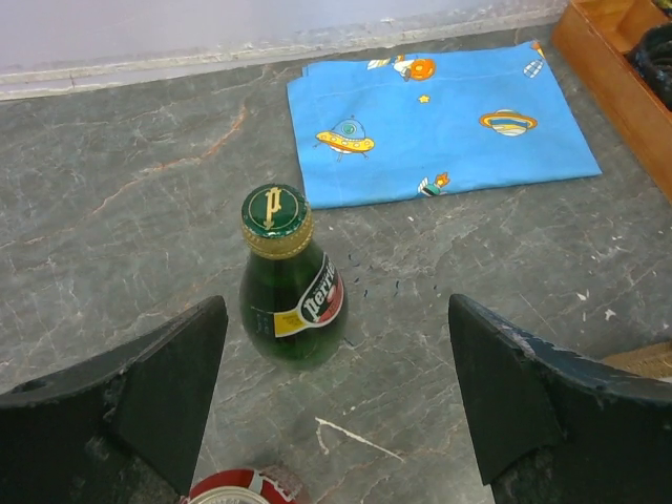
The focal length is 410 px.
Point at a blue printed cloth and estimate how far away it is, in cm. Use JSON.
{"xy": [441, 121], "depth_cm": 40.6}
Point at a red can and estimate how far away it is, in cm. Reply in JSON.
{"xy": [236, 489], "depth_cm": 17.9}
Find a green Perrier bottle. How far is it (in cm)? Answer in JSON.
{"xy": [290, 289], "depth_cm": 19.1}
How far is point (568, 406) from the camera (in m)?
0.070
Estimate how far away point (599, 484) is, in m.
0.066
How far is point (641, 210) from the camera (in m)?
0.383
